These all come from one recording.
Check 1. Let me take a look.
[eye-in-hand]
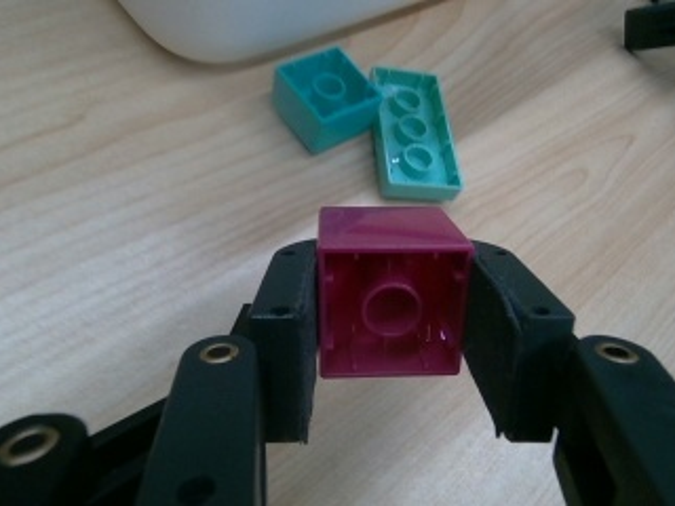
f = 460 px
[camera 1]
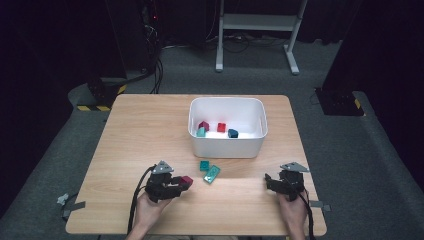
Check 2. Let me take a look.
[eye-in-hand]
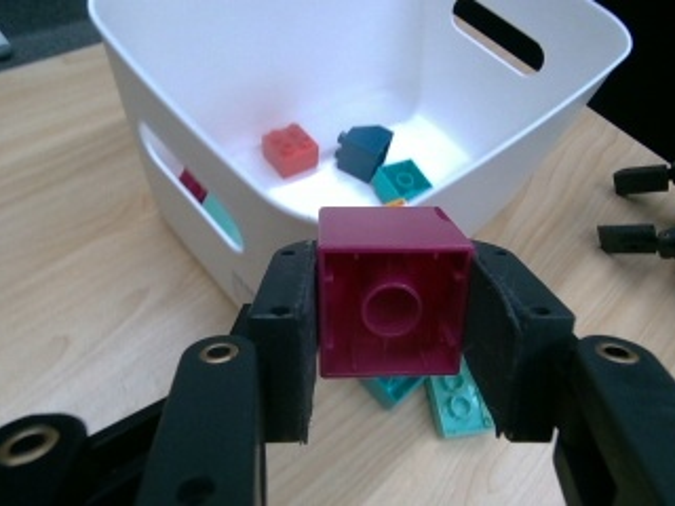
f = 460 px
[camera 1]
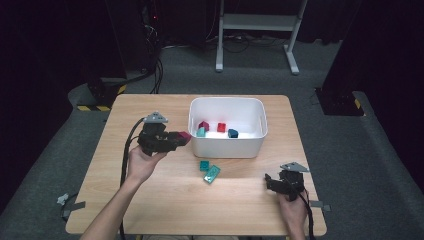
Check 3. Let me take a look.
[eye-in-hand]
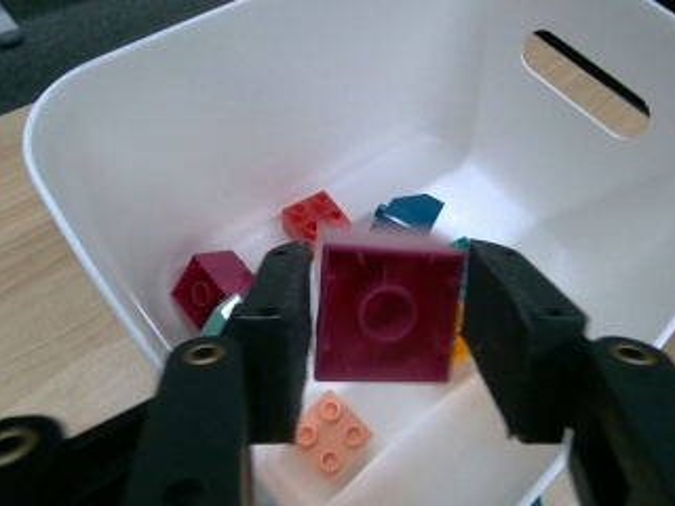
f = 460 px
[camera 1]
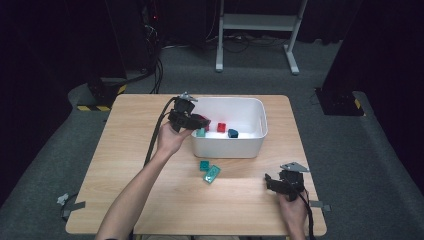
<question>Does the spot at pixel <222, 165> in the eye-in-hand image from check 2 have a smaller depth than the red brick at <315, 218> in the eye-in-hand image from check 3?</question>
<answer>Yes.</answer>
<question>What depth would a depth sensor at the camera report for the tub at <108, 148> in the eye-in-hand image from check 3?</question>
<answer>About 17.2 cm.</answer>
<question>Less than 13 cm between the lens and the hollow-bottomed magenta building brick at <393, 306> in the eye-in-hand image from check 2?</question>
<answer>Yes.</answer>
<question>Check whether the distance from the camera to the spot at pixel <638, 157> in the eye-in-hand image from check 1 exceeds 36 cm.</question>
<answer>No.</answer>
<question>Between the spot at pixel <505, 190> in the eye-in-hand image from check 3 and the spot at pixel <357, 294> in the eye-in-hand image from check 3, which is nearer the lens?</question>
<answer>The spot at pixel <357, 294> in the eye-in-hand image from check 3.</answer>
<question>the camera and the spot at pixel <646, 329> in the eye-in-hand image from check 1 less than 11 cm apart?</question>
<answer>No.</answer>
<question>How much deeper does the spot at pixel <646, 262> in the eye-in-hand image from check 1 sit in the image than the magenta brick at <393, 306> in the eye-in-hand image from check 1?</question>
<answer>About 11.0 cm.</answer>
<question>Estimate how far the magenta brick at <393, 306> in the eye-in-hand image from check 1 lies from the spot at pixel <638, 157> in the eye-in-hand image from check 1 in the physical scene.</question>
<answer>About 21.6 cm.</answer>
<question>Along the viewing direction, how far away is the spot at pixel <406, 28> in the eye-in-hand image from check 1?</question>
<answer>About 24.3 cm.</answer>
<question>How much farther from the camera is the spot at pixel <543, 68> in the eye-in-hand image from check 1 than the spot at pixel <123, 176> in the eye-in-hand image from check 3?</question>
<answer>7.0 cm.</answer>
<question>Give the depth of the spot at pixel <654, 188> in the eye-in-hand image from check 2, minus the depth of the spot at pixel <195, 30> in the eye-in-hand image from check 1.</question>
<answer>21.5 cm.</answer>
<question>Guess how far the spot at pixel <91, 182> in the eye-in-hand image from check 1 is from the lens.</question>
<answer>About 16.3 cm.</answer>
